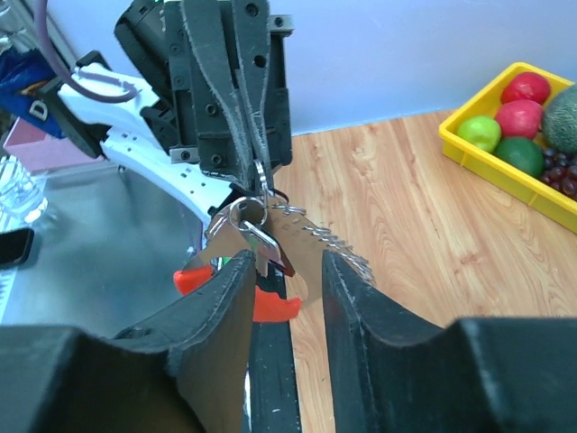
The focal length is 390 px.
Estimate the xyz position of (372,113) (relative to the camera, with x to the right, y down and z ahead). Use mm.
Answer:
(179, -220, 820)

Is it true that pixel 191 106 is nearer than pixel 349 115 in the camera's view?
Yes

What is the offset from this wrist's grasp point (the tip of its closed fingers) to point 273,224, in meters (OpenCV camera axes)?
(-0.002, -0.013, 0.036)

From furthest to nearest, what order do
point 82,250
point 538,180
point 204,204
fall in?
point 82,250, point 538,180, point 204,204

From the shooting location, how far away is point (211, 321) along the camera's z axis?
3.19 inches

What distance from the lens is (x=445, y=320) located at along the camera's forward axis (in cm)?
53.7

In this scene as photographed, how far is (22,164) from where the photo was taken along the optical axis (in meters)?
0.785

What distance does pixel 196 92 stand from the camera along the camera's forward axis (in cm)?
23.0

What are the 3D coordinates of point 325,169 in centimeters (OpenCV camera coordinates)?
(6.9, -8.8, 71.6)

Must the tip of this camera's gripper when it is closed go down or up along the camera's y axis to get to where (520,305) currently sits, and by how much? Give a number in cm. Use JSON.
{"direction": "down", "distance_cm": 10.7}

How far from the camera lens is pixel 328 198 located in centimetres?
67.9

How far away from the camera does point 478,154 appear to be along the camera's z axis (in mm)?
614

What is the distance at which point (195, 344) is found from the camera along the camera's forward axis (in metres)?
0.063

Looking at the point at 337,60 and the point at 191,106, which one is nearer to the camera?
the point at 191,106

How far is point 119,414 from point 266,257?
0.483ft

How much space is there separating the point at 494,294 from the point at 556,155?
0.259 meters

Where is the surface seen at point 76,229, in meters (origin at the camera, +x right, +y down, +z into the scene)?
(-0.391, 0.024, 0.711)

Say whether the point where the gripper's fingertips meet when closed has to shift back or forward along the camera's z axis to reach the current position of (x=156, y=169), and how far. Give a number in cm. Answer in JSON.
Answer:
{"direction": "forward", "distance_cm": 37.1}

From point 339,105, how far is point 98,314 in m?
0.587

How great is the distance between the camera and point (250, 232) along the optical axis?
17.8cm

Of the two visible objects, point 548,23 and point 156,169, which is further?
point 548,23

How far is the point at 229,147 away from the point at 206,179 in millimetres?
290

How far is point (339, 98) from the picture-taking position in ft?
2.555

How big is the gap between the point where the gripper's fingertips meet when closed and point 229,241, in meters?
0.042

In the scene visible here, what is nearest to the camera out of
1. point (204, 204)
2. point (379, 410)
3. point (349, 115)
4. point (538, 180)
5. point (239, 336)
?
point (379, 410)

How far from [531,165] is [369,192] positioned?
0.254m

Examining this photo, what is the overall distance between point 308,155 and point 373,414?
69.4 cm
